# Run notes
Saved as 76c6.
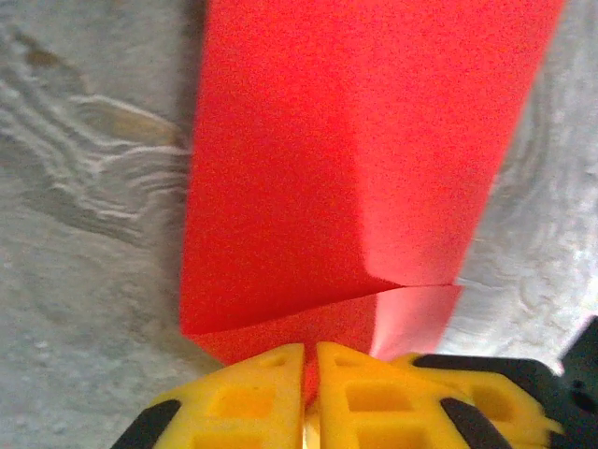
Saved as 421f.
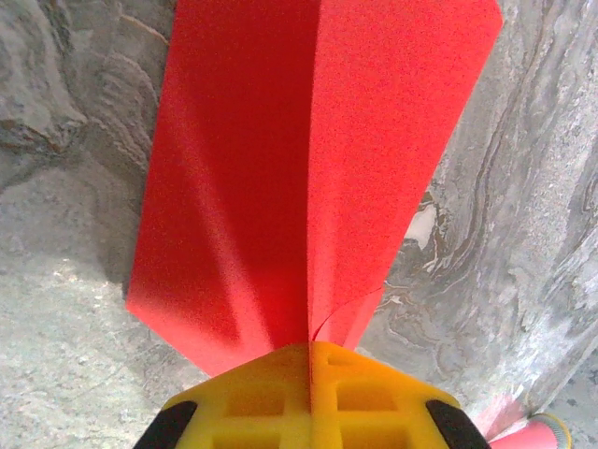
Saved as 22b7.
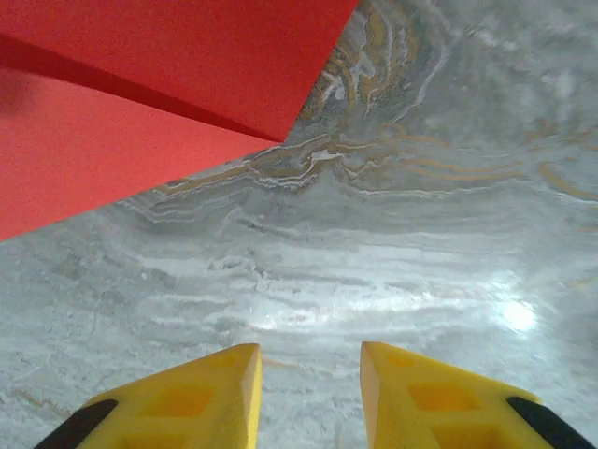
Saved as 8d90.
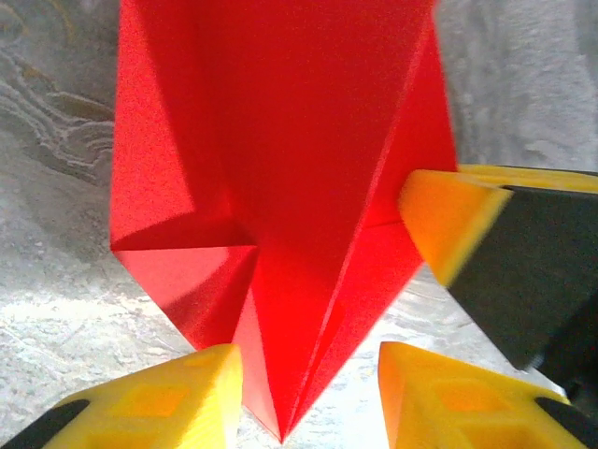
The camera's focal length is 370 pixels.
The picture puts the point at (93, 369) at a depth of 4.8 in.
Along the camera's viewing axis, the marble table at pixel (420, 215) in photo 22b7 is 5.4 in out.
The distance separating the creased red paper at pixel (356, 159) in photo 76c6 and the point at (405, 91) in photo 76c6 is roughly 0.8 in.
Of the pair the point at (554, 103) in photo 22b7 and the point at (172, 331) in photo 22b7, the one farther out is the point at (172, 331) in photo 22b7.
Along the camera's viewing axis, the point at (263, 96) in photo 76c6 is 2.6 in out.
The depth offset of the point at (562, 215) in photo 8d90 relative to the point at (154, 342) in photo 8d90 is -1.4 in.
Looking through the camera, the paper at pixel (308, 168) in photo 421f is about 3.8 in away.
